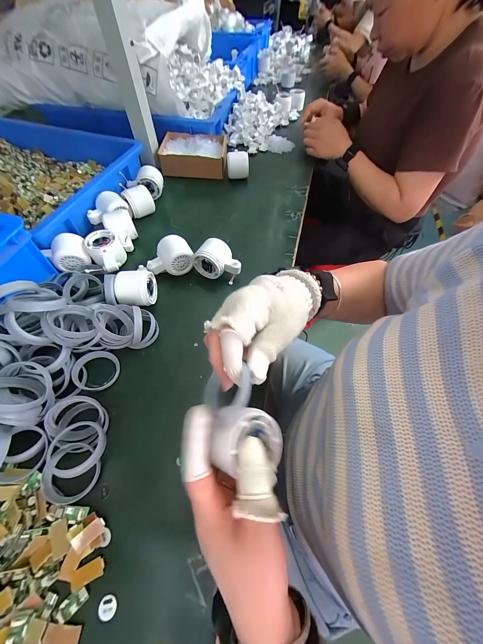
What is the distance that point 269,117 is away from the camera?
0.86m

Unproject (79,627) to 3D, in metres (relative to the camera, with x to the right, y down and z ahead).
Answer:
(-0.153, 0.287, 0.222)

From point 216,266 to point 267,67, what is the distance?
63.70 inches

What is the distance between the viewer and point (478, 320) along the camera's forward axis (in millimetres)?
172

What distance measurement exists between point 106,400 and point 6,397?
4.35 inches

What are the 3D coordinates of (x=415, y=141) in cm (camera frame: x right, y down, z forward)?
(43.3, -44.8, 58.6)

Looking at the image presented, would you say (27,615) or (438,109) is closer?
(27,615)

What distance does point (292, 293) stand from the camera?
240 millimetres

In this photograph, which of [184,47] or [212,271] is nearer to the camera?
[212,271]

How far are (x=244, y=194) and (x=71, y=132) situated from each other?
500 millimetres

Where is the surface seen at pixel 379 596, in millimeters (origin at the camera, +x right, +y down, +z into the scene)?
(88, 174, 150)

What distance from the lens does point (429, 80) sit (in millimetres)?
566

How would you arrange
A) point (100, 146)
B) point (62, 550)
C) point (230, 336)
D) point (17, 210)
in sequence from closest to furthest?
1. point (230, 336)
2. point (62, 550)
3. point (17, 210)
4. point (100, 146)

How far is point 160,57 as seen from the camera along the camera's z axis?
590mm

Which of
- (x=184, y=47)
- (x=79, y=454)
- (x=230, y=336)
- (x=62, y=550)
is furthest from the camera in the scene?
(x=184, y=47)

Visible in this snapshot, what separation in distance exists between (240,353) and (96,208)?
1.681 feet

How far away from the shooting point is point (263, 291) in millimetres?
227

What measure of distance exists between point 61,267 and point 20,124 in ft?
1.80

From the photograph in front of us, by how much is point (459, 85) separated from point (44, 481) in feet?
3.31

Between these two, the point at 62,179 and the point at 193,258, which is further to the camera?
the point at 62,179

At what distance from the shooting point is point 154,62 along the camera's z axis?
0.59m

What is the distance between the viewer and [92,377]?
0.35 meters

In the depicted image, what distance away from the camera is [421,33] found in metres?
0.55
